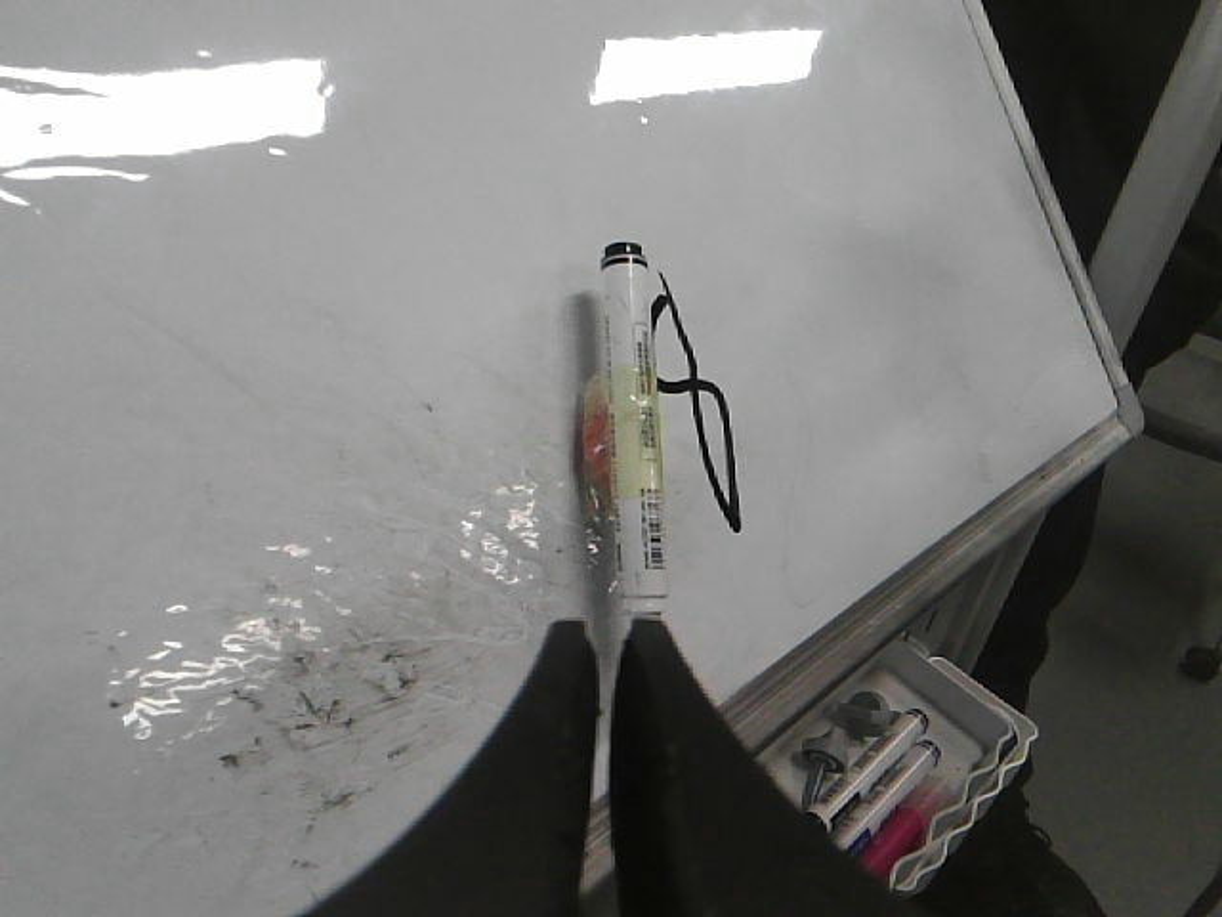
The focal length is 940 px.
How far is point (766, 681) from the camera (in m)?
0.33
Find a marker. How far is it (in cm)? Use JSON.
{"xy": [631, 363], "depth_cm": 28.6}
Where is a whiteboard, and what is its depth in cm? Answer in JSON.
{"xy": [308, 230], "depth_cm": 23.7}
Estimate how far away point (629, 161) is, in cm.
32.0
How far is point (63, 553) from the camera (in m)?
0.19
